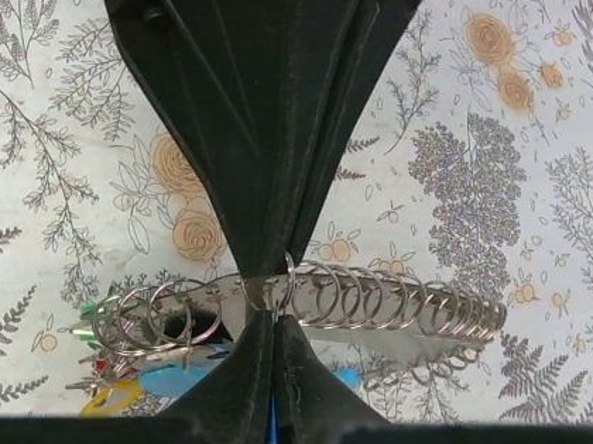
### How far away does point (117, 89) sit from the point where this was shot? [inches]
11.5 inches

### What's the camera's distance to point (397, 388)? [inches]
12.0 inches

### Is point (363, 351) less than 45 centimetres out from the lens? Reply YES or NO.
YES

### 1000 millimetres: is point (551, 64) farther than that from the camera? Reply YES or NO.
NO

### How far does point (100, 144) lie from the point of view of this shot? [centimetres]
28.3 centimetres

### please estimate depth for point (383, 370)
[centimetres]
30.1 centimetres

